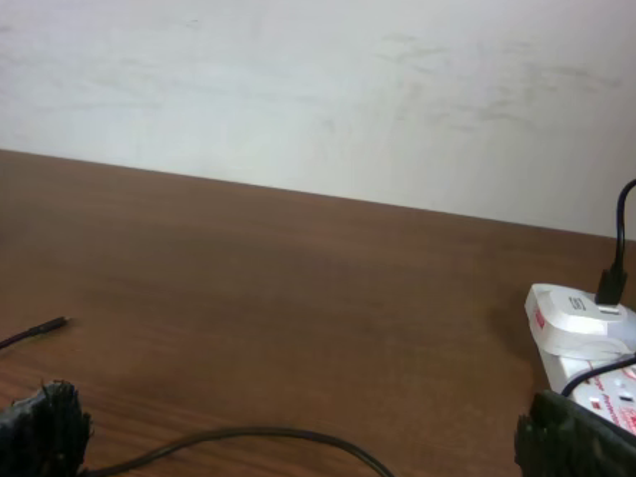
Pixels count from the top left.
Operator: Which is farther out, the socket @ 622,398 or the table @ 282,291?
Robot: the table
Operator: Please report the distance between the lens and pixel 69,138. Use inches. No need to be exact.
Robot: about 26 inches
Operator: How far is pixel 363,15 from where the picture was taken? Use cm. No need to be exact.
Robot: about 53 centimetres
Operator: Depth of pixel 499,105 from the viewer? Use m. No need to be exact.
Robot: about 0.55 metres
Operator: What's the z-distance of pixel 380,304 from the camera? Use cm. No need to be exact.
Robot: about 43 centimetres
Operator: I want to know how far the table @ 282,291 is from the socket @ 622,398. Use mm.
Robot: about 270 millimetres
